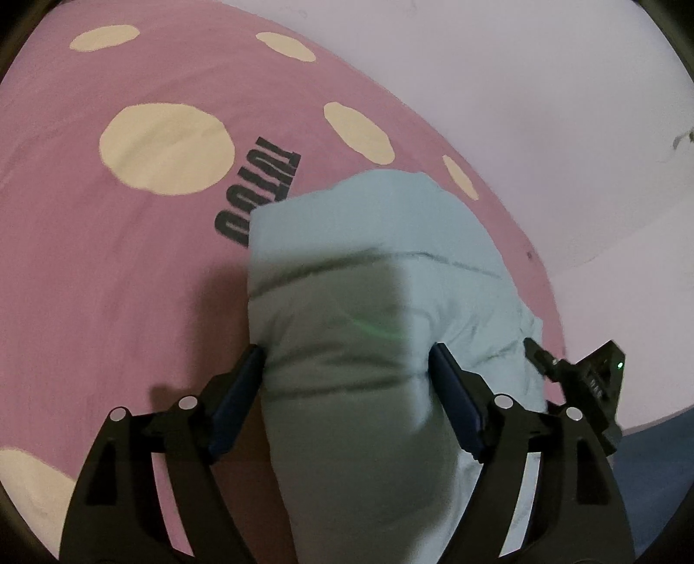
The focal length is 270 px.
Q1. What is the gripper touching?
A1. The gripper's fingers are at a pale blue-grey piece of fabric.

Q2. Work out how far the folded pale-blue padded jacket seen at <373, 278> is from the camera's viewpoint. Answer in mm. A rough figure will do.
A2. 108

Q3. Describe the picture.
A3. A black gripper reaches over pale fabric lying on a pink surface with cream dots, with another dark gripper-like device at the right.

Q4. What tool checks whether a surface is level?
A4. A spirit level

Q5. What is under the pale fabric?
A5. A pink surface with cream dots

